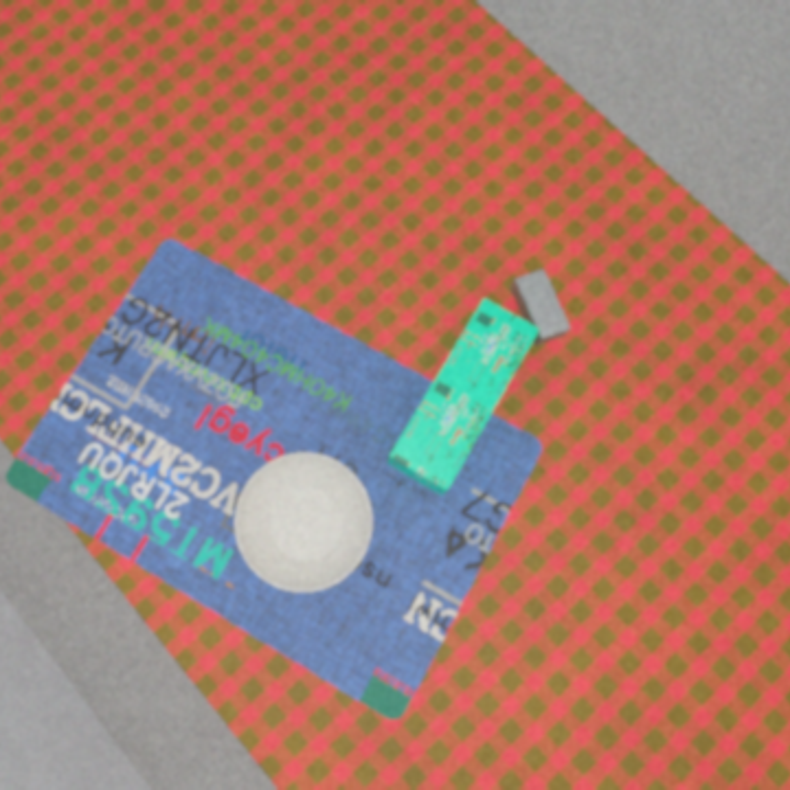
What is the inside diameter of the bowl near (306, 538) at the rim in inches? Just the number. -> 4.2
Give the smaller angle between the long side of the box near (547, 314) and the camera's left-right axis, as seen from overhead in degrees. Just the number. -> 69
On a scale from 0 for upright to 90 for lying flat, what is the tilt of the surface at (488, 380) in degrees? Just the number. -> 90
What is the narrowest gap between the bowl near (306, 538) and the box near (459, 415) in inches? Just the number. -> 1.2
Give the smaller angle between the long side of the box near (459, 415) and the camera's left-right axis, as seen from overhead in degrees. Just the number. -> 60
